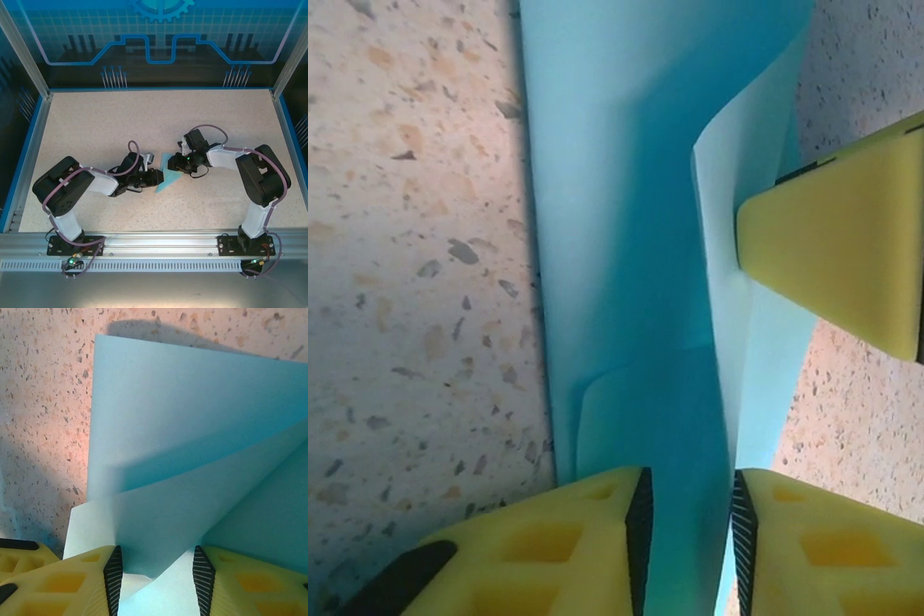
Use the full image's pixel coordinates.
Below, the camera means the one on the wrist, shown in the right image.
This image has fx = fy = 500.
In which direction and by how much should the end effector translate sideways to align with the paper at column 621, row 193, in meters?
left by 0.015
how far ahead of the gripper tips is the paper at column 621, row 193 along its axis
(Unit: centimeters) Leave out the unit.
3.2
